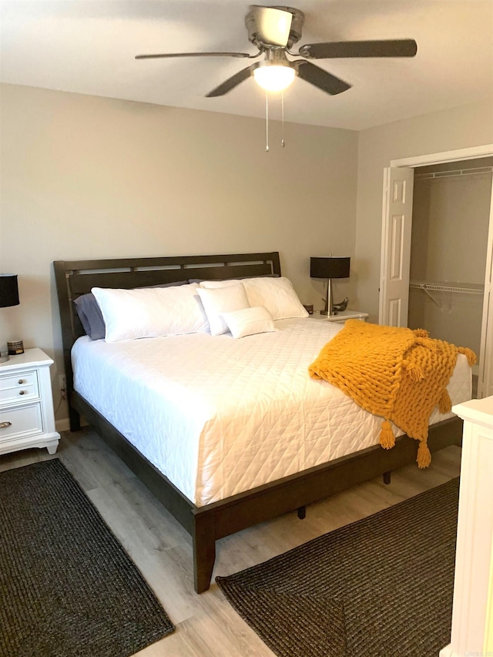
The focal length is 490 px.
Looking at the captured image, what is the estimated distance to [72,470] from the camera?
3.09m

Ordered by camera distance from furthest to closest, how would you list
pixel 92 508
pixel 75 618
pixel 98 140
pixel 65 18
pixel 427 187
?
pixel 427 187 > pixel 98 140 > pixel 92 508 > pixel 65 18 > pixel 75 618

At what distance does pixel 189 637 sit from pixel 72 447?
1916 millimetres

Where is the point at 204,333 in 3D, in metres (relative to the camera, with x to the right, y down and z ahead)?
(-0.30, 0.03, 3.52)

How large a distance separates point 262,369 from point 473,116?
2.84m

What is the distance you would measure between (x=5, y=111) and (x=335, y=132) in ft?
9.64

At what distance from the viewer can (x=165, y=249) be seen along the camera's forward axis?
3.96m

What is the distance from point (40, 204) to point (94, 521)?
2.16 m

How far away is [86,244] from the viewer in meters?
3.62

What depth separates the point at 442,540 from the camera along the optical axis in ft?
7.67

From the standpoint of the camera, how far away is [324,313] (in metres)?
4.78

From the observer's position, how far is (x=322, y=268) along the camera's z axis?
458 centimetres

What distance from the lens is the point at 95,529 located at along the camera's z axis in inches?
96.3

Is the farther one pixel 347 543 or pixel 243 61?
pixel 243 61

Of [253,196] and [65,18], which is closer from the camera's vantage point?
[65,18]

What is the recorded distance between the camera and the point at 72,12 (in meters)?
2.18

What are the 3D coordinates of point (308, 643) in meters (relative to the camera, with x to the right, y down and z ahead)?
(0.22, 1.13, 1.75)

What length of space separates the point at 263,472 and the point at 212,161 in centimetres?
285

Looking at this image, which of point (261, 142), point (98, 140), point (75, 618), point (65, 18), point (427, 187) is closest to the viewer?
point (75, 618)

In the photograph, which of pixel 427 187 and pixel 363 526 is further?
pixel 427 187

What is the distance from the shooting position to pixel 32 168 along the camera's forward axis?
3348 mm

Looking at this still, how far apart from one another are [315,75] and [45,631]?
2686mm

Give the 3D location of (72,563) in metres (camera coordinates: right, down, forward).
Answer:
(-0.78, 1.05, 2.20)
